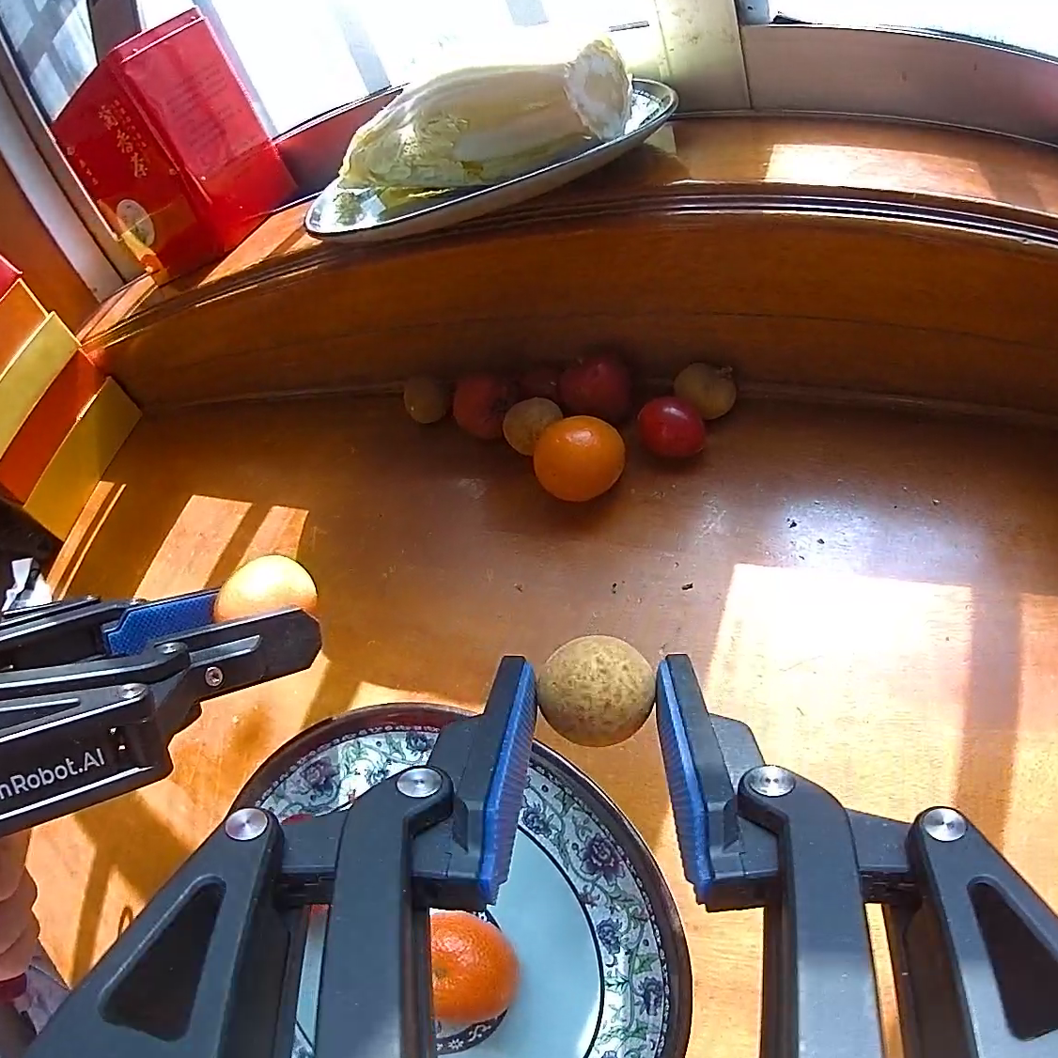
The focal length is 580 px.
the red fruit @ (673, 429), width

2.6 centimeters

Which of these two is further from the camera: the round tan fruit @ (595, 688), the red box @ (203, 195)?

The red box

What's the spatial distance between the red box @ (203, 195) and the round tan fruit @ (595, 688)?

40.0 centimeters

